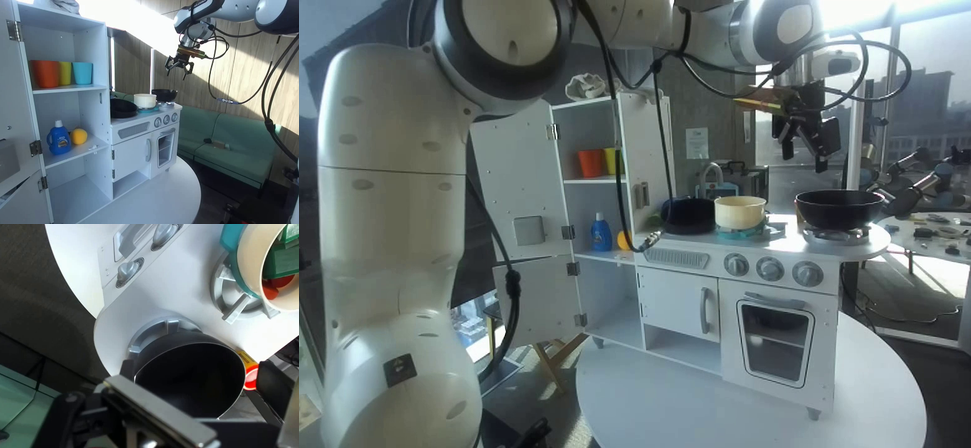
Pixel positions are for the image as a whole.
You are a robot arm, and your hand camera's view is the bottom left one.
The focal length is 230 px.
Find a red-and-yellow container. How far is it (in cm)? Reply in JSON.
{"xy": [250, 367], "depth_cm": 37.8}
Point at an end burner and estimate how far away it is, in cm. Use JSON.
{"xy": [172, 326], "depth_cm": 32.3}
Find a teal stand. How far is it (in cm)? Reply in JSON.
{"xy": [230, 238], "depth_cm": 27.2}
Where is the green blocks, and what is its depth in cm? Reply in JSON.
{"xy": [288, 256], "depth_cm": 26.6}
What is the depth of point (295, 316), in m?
0.40
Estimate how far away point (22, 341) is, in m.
1.61
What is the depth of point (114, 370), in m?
0.37
